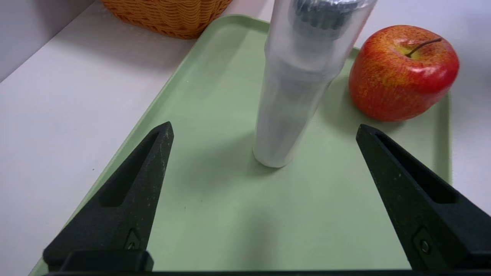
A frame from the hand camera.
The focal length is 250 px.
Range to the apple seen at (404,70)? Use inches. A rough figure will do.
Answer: 7in
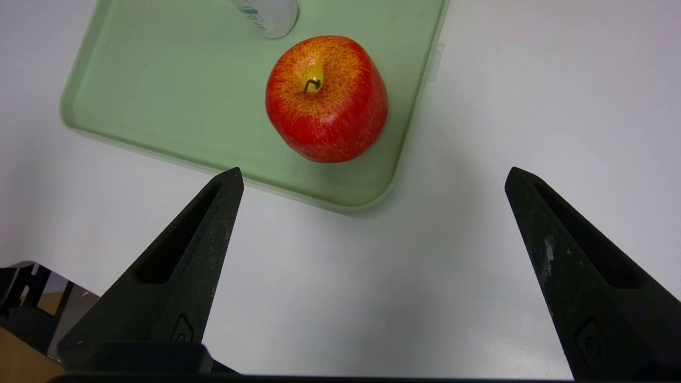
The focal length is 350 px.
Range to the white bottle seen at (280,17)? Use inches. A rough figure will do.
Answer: 11in
